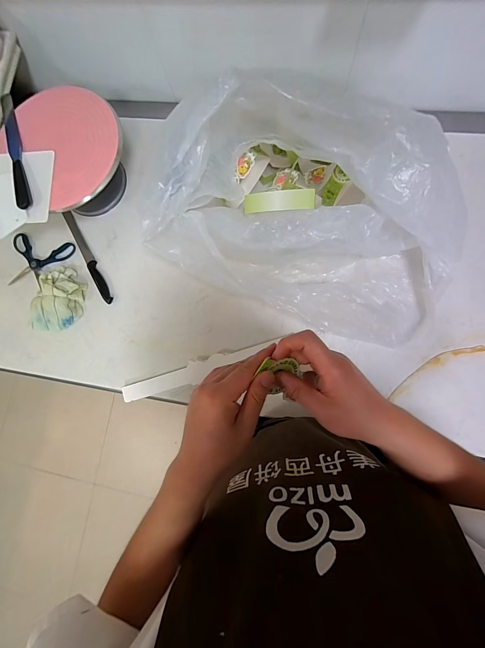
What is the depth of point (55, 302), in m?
0.680
